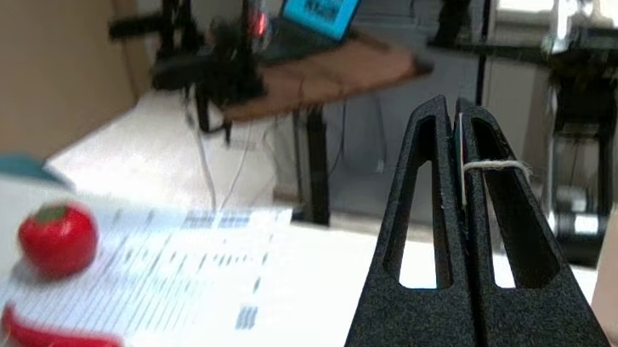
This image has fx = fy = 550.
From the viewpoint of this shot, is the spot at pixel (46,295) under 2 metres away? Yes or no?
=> Yes
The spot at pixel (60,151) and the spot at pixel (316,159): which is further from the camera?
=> The spot at pixel (60,151)
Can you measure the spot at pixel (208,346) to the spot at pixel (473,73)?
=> Around 1.46 metres
